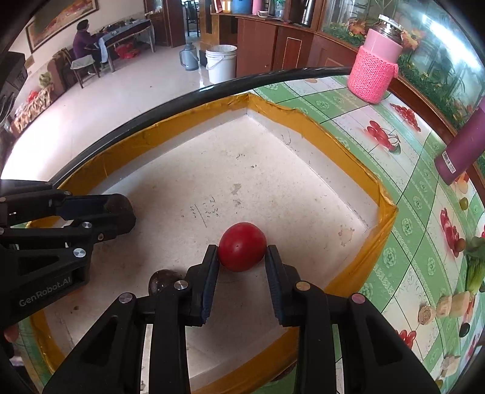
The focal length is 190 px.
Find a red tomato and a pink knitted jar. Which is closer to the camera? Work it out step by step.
Red tomato: pixel (242, 246), depth ≈ 10.5 cm
Pink knitted jar: pixel (376, 73), depth ≈ 19.5 cm
Depths: 10.5 < 19.5
Closer: red tomato
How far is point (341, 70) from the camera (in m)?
0.304
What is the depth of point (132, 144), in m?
0.137
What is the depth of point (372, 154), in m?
0.187
